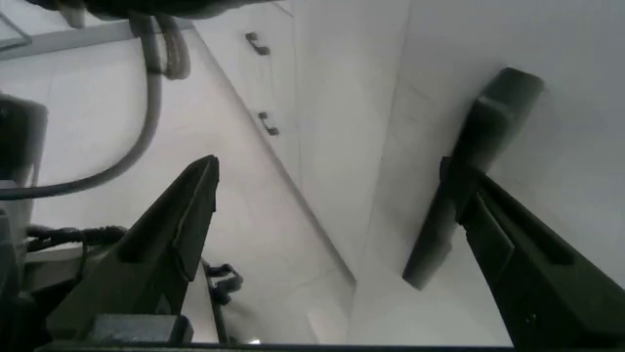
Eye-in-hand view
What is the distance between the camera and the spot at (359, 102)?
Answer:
403 millimeters
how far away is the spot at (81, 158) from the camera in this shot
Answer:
1213 millimeters
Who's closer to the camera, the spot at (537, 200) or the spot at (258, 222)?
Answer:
The spot at (537, 200)
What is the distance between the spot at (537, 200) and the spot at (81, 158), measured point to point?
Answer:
1438 millimeters
